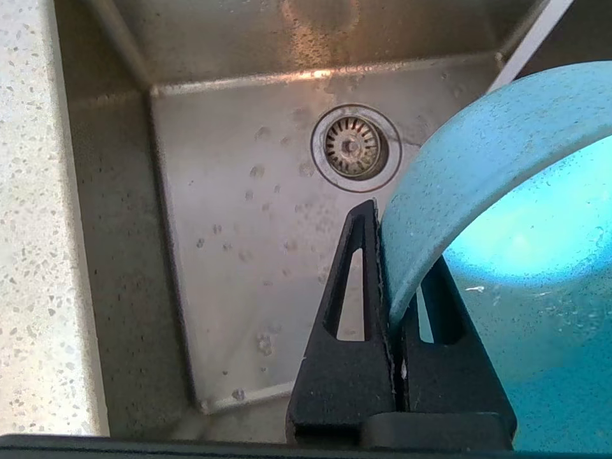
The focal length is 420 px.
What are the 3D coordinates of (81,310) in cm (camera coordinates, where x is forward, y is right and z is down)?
(26.7, -13.8, 5.1)

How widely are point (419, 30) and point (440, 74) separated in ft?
0.253

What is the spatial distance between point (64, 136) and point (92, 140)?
1.83 inches

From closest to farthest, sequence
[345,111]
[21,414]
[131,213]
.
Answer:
[21,414]
[131,213]
[345,111]

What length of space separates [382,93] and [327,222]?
19.5 cm

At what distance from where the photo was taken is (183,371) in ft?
1.478

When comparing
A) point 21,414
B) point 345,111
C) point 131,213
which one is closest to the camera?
point 21,414

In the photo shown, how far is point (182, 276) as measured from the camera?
1.597 feet

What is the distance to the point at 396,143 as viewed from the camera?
537mm

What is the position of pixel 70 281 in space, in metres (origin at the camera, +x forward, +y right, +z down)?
(0.267, -0.145, 0.032)

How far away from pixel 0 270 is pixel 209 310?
0.237 meters

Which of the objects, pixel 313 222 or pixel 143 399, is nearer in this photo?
pixel 143 399

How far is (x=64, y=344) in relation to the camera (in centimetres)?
26.1

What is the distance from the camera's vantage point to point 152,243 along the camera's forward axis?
431mm

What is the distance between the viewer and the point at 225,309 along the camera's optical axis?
18.89 inches

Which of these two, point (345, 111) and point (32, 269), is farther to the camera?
point (345, 111)

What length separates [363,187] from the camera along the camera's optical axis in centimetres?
52.2

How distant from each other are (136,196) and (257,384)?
23.7cm

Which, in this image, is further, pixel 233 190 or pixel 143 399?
pixel 233 190

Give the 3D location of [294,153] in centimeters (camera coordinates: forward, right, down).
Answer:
(52.5, -1.3, -9.5)

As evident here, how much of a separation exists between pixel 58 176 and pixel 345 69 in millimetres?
392

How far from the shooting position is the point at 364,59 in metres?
0.545

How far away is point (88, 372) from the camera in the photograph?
0.852 ft
